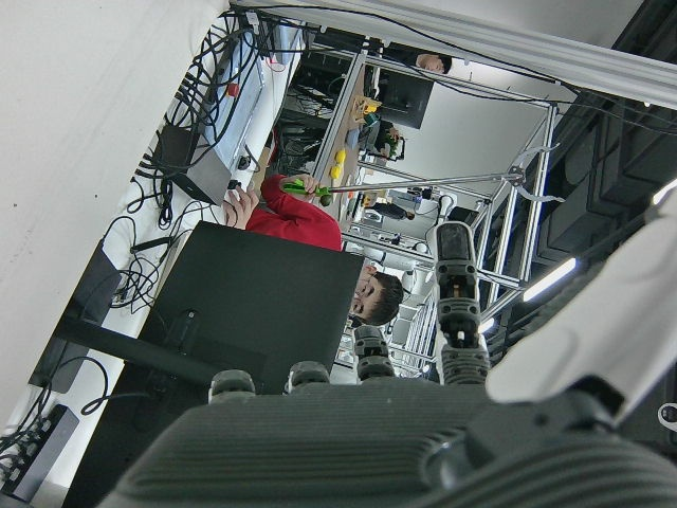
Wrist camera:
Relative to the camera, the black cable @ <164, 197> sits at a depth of 95 cm.
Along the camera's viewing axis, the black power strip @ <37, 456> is 76 cm out.
